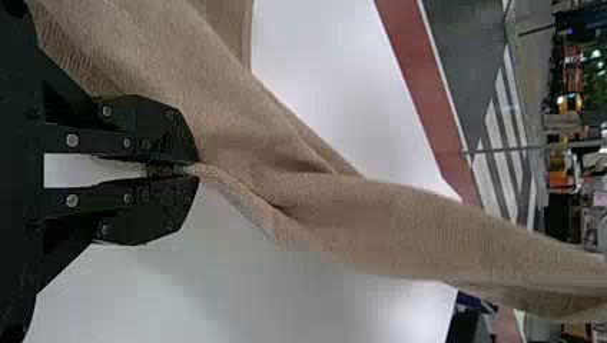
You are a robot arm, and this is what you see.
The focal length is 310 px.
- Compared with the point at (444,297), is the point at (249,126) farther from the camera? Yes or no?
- No.
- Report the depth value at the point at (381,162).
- Along the camera's viewing axis, the point at (381,162) is 0.442 meters out.
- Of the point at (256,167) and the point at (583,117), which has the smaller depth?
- In the comparison between the point at (256,167) and the point at (583,117), the closer to the camera is the point at (256,167).
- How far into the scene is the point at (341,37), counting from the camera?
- The image puts the point at (341,37) at a depth of 0.386 meters.
